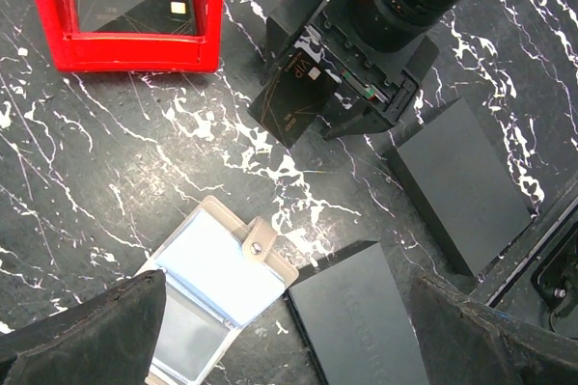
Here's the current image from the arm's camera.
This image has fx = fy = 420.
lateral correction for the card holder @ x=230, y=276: left
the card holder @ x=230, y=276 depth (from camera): 34.6cm
